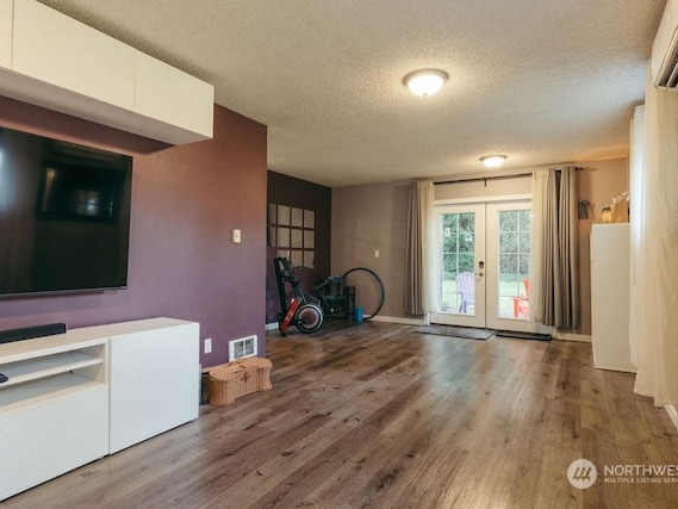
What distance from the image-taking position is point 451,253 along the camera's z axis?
20.8ft

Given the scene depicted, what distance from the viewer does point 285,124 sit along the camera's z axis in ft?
12.7

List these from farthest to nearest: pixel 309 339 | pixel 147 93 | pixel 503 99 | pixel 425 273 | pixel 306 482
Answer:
pixel 425 273
pixel 309 339
pixel 503 99
pixel 147 93
pixel 306 482

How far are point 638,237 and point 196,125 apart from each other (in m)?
3.39

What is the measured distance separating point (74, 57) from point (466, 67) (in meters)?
2.39

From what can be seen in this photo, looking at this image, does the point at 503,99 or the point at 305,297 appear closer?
the point at 503,99

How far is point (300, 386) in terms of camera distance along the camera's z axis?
325 centimetres

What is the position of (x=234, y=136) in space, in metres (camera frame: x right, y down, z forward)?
(-0.94, -1.06, 3.49)

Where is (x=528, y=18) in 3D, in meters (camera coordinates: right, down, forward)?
(1.05, -1.31, 2.18)

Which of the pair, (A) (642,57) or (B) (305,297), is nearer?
(A) (642,57)

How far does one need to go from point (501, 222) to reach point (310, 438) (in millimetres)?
4723

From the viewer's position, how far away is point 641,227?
2692 mm

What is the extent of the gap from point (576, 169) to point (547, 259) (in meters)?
1.25

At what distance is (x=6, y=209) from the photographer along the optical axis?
2.00 metres

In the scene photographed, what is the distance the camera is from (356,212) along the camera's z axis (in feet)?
23.3

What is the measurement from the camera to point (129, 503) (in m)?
1.70

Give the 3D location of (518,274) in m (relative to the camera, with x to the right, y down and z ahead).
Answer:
(2.66, 0.30, 5.83)

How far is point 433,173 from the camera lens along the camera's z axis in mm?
6049

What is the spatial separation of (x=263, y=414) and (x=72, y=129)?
220cm

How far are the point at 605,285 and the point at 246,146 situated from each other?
149 inches

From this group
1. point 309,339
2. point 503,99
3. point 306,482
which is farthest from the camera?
point 309,339

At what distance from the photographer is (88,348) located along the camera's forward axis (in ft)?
7.35

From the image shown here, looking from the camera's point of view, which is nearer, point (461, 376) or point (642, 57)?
point (642, 57)
